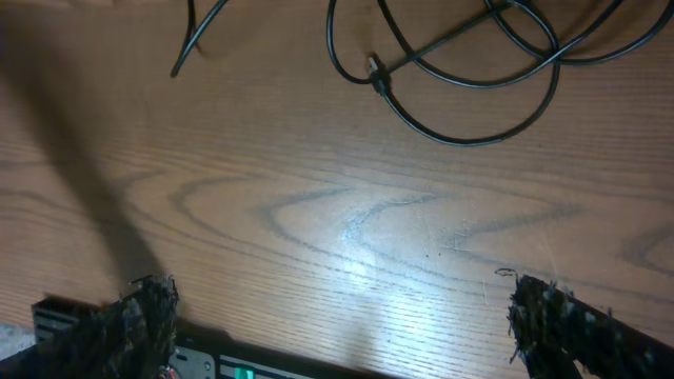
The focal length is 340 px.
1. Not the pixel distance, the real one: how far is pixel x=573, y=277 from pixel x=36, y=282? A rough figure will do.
26in or so.
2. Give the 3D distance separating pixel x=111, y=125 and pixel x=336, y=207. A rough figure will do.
Estimated: 11in.
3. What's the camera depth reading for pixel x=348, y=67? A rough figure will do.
Its depth is about 12in.
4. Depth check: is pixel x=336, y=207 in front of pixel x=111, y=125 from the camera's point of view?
Yep
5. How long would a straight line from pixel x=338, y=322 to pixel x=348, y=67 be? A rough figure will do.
10in
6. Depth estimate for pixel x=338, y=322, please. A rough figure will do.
14in, roughly.
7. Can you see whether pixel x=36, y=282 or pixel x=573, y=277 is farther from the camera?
Pixel x=36, y=282 is further.
